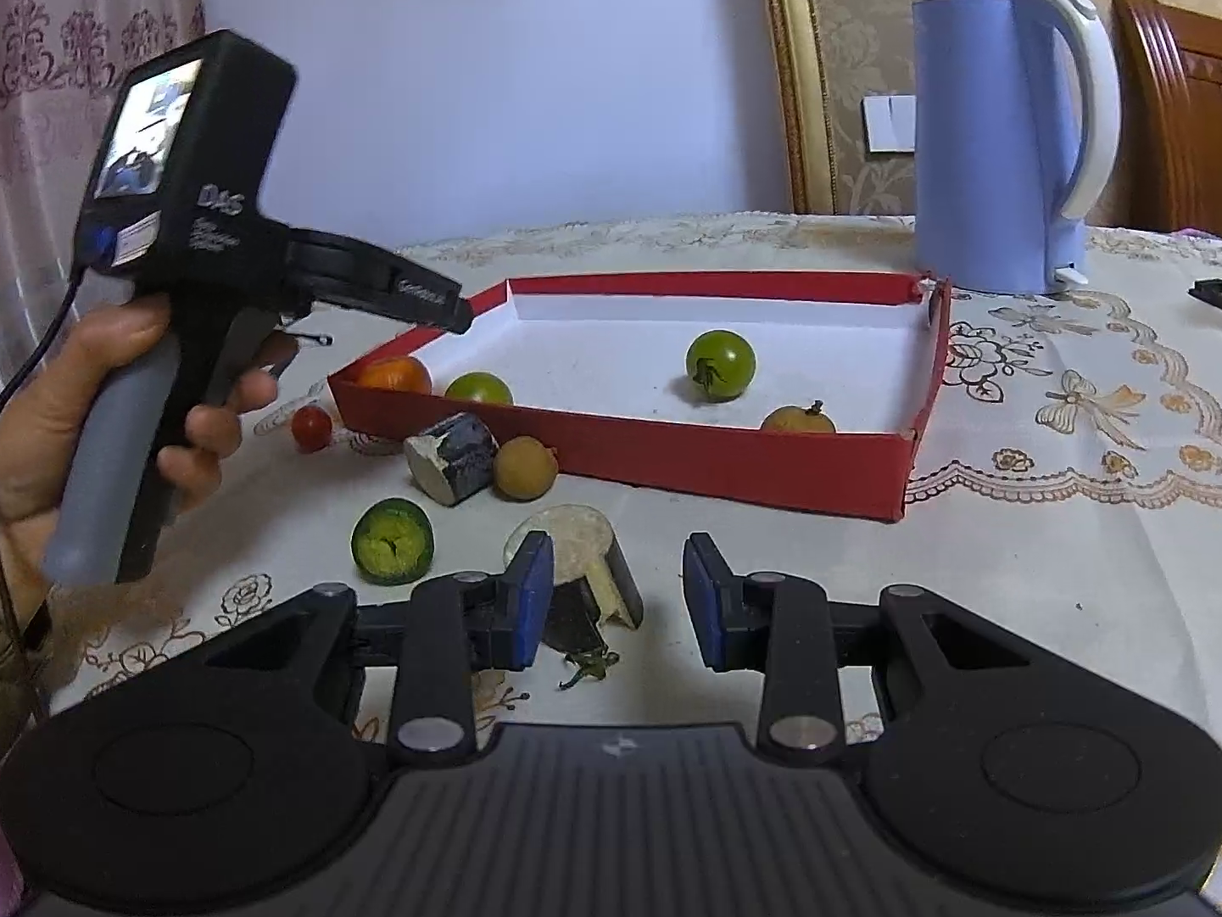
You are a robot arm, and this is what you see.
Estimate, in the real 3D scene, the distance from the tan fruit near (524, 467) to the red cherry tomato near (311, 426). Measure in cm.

16.3 centimetres

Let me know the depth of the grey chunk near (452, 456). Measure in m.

0.262 metres

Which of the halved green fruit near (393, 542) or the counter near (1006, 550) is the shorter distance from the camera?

The counter

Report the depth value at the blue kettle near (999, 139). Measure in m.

0.366 metres

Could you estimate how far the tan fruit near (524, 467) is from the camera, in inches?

10.3 inches

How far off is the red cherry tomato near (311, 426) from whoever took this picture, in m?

0.343 metres

